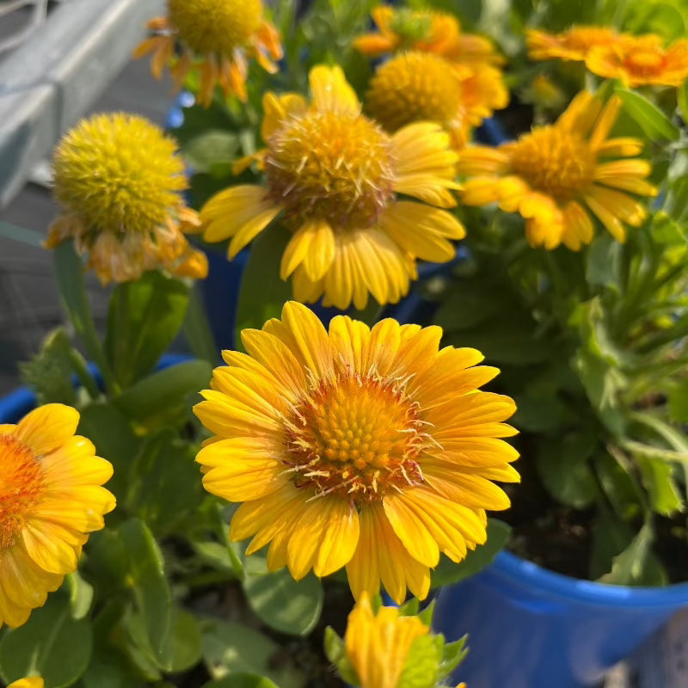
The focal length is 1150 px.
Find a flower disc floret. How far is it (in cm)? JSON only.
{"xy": [331, 168], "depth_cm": 30.7}
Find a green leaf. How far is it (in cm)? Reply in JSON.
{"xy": [79, 304], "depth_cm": 32.3}
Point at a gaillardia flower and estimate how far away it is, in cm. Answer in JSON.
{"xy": [357, 449], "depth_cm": 26.1}
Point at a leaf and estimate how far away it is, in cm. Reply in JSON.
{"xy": [148, 584], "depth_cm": 30.2}
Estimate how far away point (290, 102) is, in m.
0.335
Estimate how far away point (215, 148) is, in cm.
42.8
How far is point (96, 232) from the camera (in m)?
0.311
